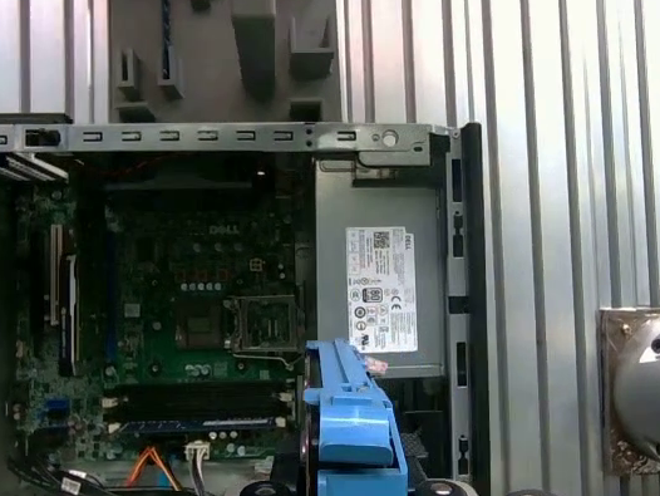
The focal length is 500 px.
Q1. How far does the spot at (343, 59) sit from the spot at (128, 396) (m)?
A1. Close to 0.366 m.

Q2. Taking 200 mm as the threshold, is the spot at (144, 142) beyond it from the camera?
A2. yes

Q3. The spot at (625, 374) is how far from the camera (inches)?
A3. 18.5 in or so.

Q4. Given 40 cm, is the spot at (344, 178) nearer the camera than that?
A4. yes

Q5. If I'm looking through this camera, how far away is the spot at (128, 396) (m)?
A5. It's about 0.415 m away.

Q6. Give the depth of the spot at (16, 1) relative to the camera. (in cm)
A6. It's roughly 45.6 cm from the lens.

